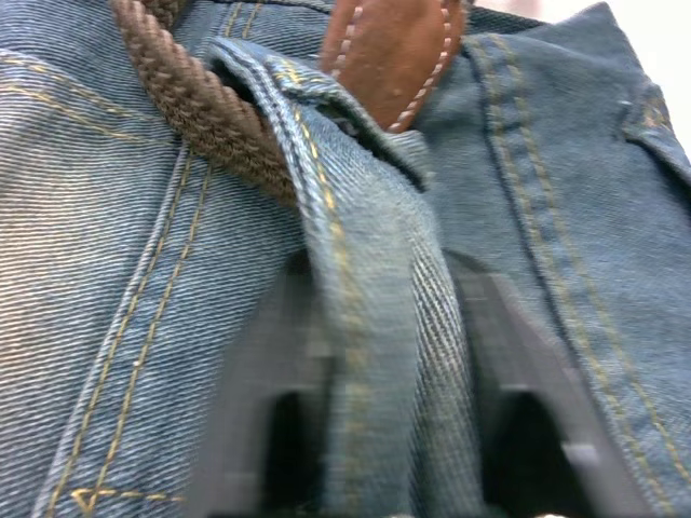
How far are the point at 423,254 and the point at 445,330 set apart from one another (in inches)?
0.50

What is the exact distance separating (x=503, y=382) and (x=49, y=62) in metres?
0.108

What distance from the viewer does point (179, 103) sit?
84 mm

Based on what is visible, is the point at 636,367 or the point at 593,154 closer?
the point at 636,367

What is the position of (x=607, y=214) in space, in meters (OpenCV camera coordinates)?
(0.066, -0.011, 0.105)

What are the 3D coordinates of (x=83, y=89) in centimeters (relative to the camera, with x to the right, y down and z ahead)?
(-5.8, -3.8, 9.3)

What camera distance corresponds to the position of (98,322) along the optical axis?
0.249 ft

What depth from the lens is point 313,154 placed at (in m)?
0.064

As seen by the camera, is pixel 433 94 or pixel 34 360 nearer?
pixel 34 360

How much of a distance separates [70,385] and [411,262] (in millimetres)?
60

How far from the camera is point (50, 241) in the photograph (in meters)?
0.080

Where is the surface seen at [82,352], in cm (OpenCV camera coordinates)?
(-4.5, 1.6, 7.3)

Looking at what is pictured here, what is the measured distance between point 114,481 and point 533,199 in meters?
0.103

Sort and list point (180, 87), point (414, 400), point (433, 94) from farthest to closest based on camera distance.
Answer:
point (433, 94) → point (180, 87) → point (414, 400)

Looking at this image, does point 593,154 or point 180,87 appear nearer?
point 180,87

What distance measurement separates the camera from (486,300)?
68mm

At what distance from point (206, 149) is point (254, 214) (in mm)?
17

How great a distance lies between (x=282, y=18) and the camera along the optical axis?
0.374ft

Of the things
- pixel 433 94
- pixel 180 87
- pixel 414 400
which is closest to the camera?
pixel 414 400

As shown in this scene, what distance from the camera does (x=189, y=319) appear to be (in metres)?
0.081

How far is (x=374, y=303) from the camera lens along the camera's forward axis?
6.0 cm

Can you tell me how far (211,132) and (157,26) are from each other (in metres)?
0.024

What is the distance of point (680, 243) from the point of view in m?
0.103
